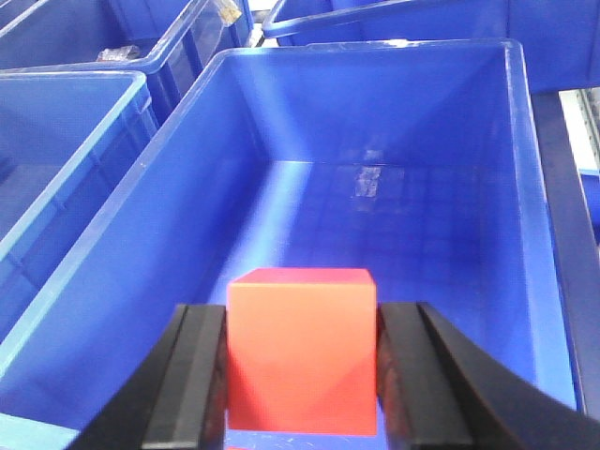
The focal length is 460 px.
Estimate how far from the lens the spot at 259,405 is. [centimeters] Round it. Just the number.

12

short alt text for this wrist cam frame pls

Gripper holding an object over a bin

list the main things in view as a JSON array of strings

["red block", "black gripper fingers", "blue bins"]

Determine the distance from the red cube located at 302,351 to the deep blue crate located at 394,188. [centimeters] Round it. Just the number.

51

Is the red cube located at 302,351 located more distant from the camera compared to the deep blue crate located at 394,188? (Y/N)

N

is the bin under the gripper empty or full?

It looks empty in the part that's visible.

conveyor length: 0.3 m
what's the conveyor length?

The conveyor is 0.3 m long.

